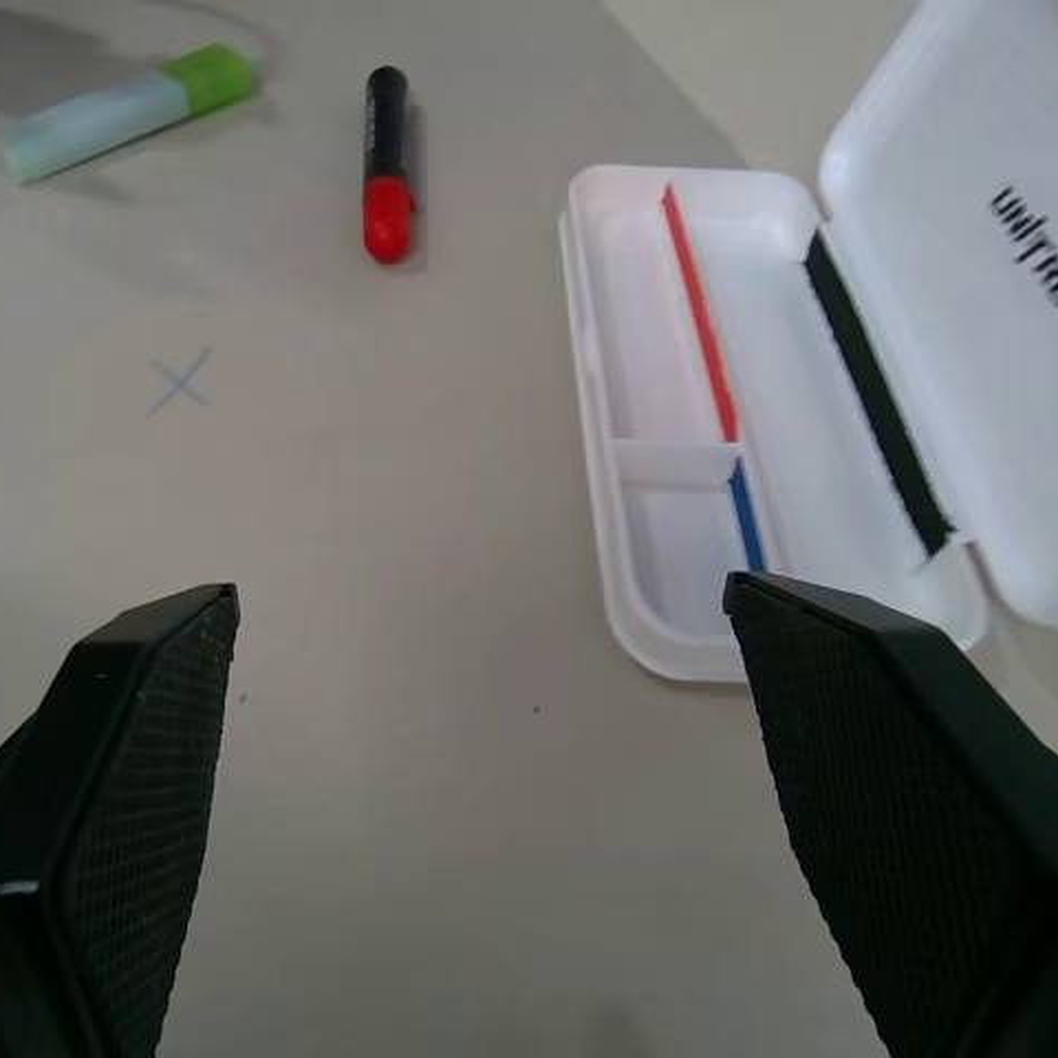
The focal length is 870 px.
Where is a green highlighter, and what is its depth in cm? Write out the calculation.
Position in the image: (210, 78)
Opposite edges: (5, 158), (249, 63)
Size in the image = sqrt((249 - 5)**2 + (158 - 63)**2) = 262 px
Actual size ~ 10.4 cm
Distance = focal length * actual size / size in the image = 870 * 10.4 / 262 = 34.5 cm
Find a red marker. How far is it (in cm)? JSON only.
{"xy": [391, 203], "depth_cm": 30.4}
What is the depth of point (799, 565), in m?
0.25
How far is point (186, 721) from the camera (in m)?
0.08
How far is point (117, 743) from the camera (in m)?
0.07
